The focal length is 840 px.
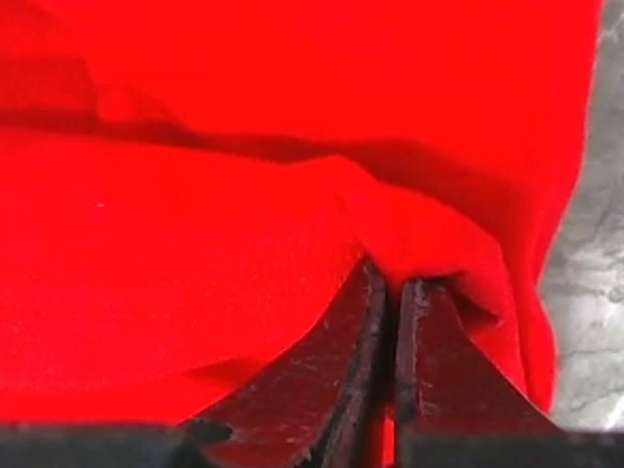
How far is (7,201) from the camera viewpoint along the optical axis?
0.17 m

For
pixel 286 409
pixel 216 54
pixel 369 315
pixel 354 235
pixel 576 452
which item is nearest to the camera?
pixel 576 452

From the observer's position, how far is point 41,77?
184 millimetres

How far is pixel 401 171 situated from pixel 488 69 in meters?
0.03

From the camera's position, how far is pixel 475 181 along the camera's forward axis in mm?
169

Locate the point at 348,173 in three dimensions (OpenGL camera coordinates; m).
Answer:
(0.007, 0.011, -0.153)

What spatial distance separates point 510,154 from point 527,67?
1.8cm

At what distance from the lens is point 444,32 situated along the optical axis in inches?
6.42

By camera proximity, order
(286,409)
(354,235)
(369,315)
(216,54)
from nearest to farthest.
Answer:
(286,409)
(369,315)
(354,235)
(216,54)

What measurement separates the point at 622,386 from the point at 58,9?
152mm

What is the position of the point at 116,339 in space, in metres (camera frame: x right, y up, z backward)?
(-0.037, -0.020, -0.168)

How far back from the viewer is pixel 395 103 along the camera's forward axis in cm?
16.8

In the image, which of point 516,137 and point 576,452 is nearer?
point 576,452

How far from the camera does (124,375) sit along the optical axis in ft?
0.57

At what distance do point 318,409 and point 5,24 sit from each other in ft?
0.44

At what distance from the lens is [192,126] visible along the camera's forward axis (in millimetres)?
175

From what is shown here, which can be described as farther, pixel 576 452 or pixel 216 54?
pixel 216 54

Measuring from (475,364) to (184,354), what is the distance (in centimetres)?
8.5

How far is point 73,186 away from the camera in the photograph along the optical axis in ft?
0.55

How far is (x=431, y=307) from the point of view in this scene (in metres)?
0.12

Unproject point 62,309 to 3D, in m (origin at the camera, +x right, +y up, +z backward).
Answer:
(-0.047, -0.014, -0.168)

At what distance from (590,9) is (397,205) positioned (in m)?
0.06

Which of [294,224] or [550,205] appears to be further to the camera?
[550,205]
